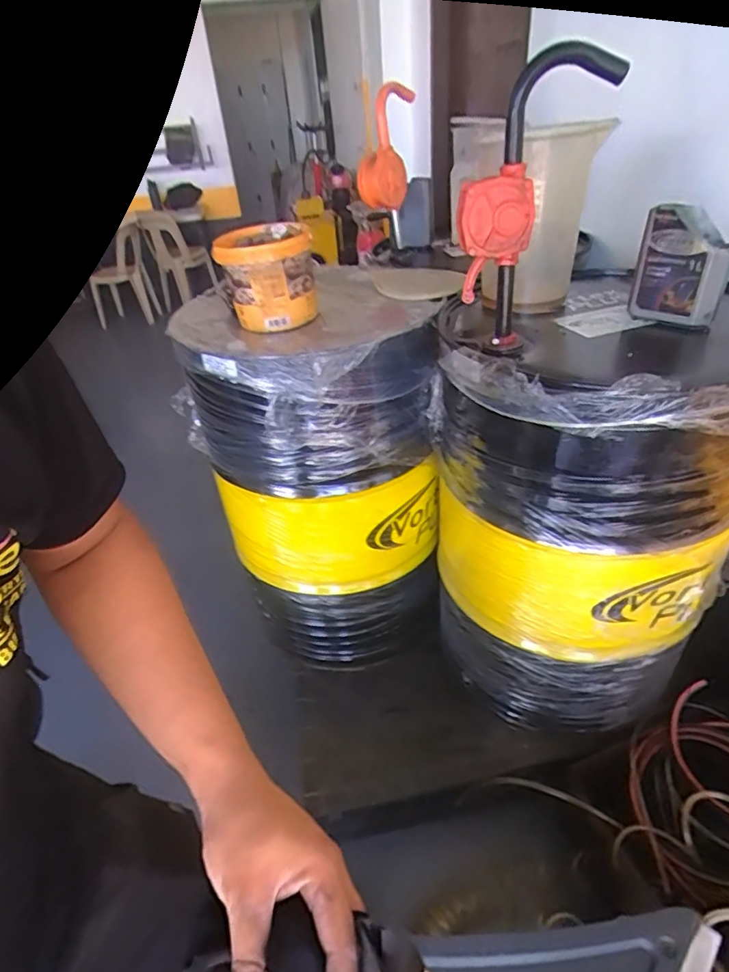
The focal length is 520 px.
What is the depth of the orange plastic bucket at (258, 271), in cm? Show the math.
Edges: (266, 223), (266, 333)
Real size ≈ 21.4 cm
Apparent size = 333 − 223 = 110 px
Depth = focal length × real size ÷ apparent size = 520 × 21.4 ÷ 110 = 101.2 cm
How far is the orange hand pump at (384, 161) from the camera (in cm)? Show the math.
Edges: (390, 81), (379, 210)
Real size ≈ 32.2 cm
Apparent size = √((390 − 379)² + (210 − 81)²) = 129 px
Depth = focal length × real size ÷ apparent size = 520 × 32.2 ÷ 129 = 129.8 cm
